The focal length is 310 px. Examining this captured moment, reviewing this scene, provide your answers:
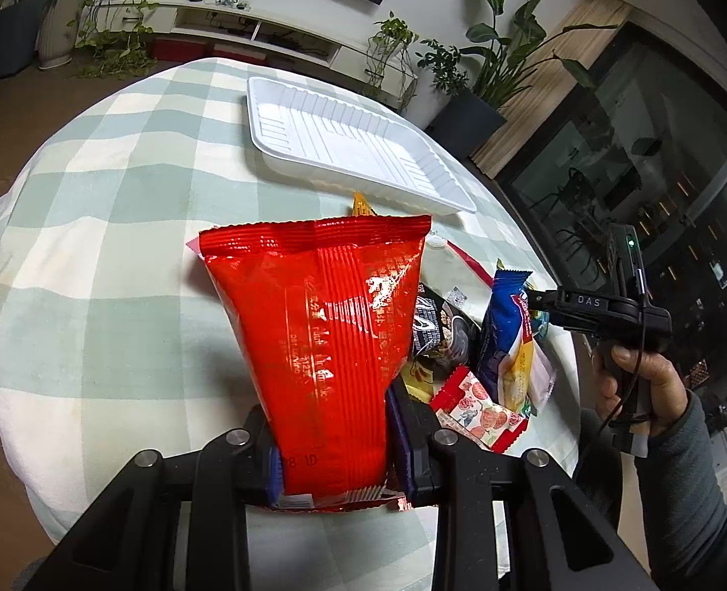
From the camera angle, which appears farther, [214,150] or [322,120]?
[322,120]

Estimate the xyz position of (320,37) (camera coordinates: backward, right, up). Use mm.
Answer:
(-1298, -211, 1466)

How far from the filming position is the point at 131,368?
110 millimetres

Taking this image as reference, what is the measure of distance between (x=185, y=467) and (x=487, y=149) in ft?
9.12

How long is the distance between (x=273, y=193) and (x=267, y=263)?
0.535ft

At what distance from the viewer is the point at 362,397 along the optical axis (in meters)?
0.08

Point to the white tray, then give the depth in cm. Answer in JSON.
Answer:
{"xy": [350, 138], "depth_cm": 35.9}

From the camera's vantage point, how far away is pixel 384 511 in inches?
5.30

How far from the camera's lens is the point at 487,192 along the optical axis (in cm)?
54.6

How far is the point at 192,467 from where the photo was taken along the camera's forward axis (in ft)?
0.20

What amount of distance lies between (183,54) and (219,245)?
6.632 ft

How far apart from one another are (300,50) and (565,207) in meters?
2.45

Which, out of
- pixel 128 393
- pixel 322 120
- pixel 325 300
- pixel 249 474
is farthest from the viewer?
pixel 322 120

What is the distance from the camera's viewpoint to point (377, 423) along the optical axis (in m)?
0.08

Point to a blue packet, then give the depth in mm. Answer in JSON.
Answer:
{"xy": [504, 338], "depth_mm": 175}

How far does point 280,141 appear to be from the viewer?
0.901 feet

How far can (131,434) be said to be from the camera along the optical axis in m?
0.10

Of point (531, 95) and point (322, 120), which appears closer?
point (322, 120)

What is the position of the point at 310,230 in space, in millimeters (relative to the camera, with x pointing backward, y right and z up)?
(-90, -15, 19)

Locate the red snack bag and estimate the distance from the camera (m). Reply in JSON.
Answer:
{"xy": [322, 338], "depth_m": 0.081}
